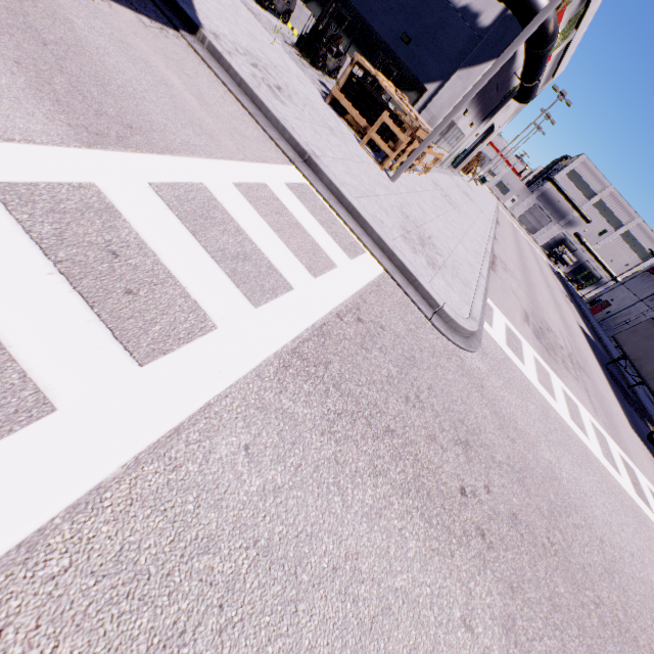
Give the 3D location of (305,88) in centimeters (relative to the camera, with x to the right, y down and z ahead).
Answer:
(-69, -746, 1023)

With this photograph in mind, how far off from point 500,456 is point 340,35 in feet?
58.3

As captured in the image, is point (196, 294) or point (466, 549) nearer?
point (196, 294)

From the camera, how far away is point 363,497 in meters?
3.14

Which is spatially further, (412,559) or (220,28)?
(220,28)

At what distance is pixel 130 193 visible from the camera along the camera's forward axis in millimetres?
3420

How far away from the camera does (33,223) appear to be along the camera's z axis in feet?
8.48

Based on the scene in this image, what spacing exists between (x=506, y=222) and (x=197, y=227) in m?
48.3

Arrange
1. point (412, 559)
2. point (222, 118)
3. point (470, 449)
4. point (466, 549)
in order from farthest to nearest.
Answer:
point (222, 118), point (470, 449), point (466, 549), point (412, 559)

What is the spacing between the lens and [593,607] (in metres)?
4.61

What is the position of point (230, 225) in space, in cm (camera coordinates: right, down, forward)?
(-125, -131, 422)

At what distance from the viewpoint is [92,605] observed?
167 centimetres

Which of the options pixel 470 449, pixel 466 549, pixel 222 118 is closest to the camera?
pixel 466 549

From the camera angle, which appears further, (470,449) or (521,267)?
(521,267)

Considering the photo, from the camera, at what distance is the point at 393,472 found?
141 inches

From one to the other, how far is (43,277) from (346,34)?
19475mm

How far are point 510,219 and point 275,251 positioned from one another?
62526mm

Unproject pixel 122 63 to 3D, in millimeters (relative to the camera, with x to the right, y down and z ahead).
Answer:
(-2969, -3813, 4738)

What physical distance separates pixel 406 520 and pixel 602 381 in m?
19.9

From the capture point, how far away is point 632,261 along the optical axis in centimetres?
6544

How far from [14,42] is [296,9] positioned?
18.0 metres

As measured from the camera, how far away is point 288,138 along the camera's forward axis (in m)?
7.00

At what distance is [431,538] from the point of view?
3.40m
